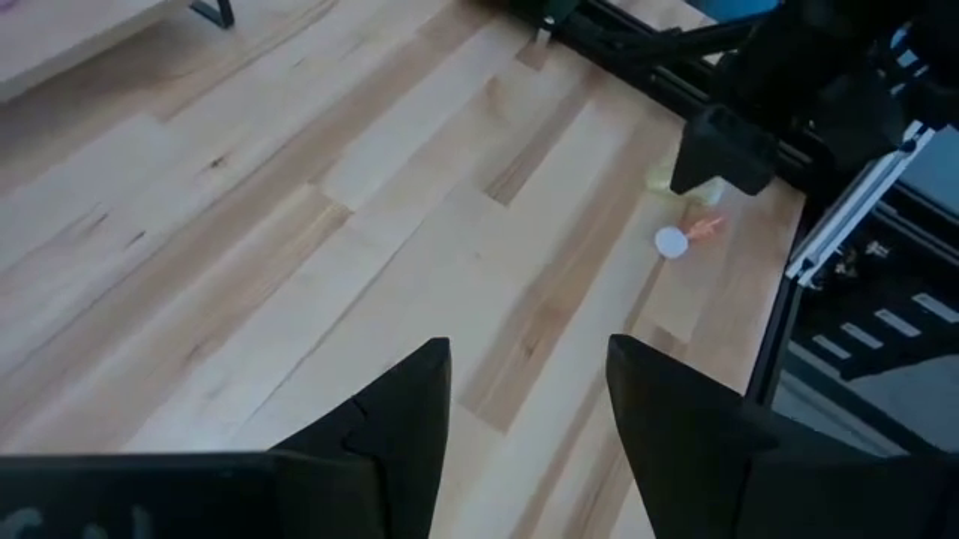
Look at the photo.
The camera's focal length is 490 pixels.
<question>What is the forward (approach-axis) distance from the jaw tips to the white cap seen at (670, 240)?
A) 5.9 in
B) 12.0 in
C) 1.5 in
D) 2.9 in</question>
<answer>B) 12.0 in</answer>
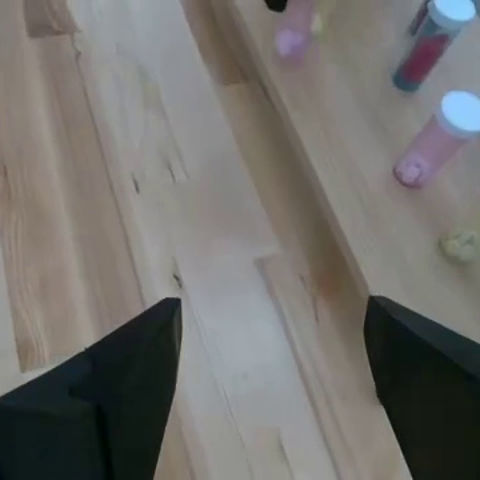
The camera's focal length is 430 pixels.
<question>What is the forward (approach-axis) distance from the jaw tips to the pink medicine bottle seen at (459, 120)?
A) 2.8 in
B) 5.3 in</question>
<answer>B) 5.3 in</answer>
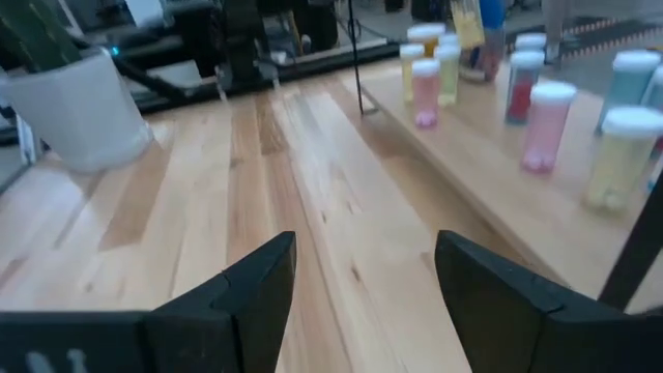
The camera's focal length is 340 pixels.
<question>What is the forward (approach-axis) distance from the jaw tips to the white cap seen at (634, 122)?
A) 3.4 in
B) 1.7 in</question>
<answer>A) 3.4 in</answer>
